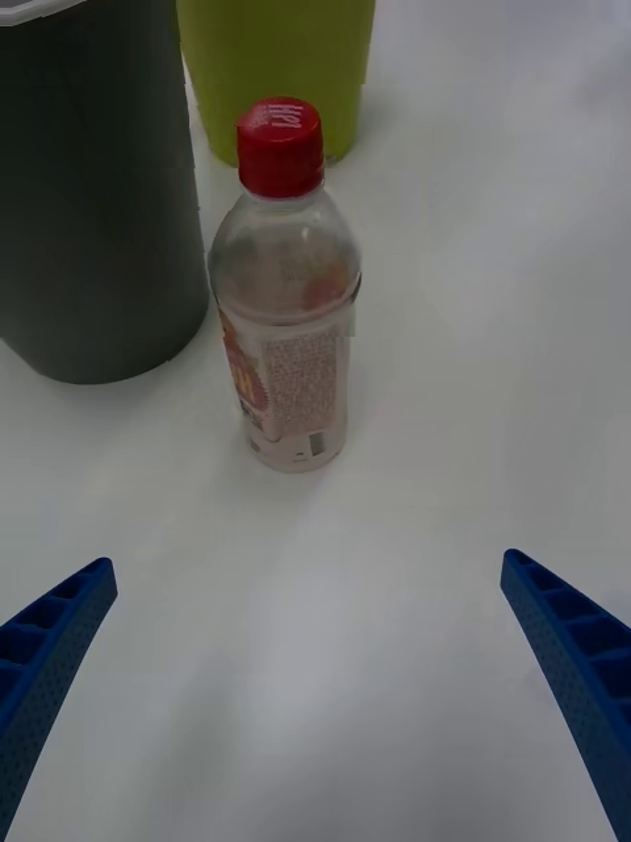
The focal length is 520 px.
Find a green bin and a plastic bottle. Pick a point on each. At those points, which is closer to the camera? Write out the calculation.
Green bin: pixel (275, 61), depth ≈ 41.0 cm
Plastic bottle: pixel (285, 292), depth ≈ 20.8 cm
Depths: 20.8 < 41.0
Closer: plastic bottle
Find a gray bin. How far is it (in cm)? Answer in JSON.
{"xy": [86, 198], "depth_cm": 25.4}
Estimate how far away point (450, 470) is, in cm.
34.0
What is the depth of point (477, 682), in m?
0.27
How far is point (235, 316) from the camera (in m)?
0.22
